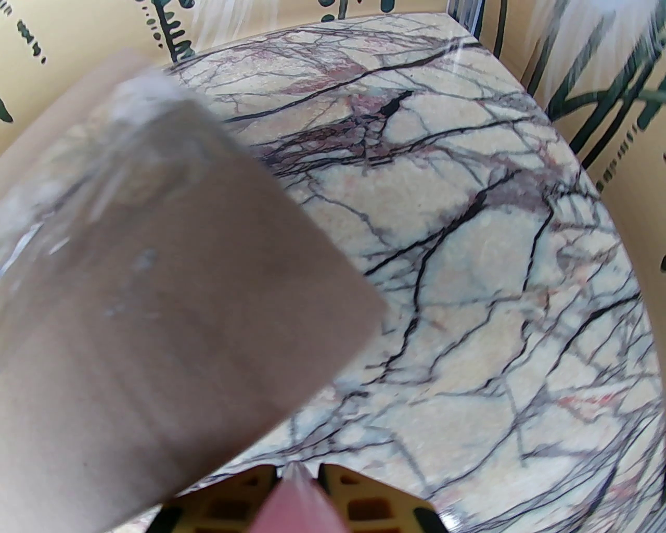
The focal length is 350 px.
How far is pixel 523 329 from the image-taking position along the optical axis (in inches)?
8.17

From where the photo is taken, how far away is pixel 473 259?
229 mm

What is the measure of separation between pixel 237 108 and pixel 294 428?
27.3cm

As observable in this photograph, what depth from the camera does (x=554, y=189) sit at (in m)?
0.241

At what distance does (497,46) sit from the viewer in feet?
1.140

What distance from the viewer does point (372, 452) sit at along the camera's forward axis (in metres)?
0.194

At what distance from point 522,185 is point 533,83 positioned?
0.713 ft

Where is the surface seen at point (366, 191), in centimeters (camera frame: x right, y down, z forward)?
(5.0, -5.9, 25.5)

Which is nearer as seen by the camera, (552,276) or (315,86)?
(552,276)

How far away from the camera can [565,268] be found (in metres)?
0.217

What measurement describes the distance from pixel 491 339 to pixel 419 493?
4.52 inches

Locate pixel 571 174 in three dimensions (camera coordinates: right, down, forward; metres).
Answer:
(0.262, -0.092, 0.244)

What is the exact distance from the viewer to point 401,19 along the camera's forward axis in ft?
1.110

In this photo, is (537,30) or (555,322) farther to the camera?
(537,30)

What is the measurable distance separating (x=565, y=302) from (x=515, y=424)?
0.102 metres

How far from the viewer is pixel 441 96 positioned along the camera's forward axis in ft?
0.931

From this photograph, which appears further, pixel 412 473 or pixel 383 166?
pixel 383 166

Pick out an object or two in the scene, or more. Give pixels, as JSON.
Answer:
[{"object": "box", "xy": [156, 312]}]
